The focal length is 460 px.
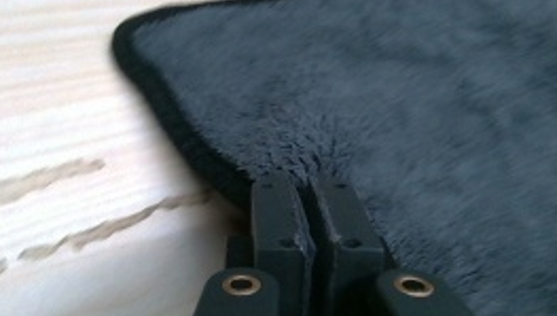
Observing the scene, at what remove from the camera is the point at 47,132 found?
0.514 feet

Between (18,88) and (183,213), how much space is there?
3.04 inches

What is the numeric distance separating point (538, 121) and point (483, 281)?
10.0 cm

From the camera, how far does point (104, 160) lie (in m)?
0.156

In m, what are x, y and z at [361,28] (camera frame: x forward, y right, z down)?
(0.230, 0.040, -0.063)

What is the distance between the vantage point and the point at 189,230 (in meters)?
0.150

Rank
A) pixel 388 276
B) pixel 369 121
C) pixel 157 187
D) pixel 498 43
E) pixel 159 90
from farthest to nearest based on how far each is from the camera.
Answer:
pixel 498 43, pixel 369 121, pixel 159 90, pixel 157 187, pixel 388 276

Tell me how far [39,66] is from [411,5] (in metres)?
0.187

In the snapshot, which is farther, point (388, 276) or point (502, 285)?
point (502, 285)

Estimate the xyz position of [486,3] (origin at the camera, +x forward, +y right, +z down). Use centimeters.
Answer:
(27.3, 11.9, -8.9)

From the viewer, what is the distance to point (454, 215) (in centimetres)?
18.2

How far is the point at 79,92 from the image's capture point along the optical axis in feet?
0.557

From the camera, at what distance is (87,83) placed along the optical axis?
173 mm

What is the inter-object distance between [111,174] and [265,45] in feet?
0.302

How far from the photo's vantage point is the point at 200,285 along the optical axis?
14.1 cm

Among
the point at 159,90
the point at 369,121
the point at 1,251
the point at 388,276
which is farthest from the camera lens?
the point at 369,121

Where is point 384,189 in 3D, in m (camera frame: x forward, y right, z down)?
(0.180, 0.041, 0.012)

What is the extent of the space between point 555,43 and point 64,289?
278 mm

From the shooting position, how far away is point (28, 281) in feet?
0.419

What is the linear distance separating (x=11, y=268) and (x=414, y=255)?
0.433 feet

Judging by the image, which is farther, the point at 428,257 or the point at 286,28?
the point at 286,28

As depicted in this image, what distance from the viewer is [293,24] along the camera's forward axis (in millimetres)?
219

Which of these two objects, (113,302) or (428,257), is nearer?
(113,302)
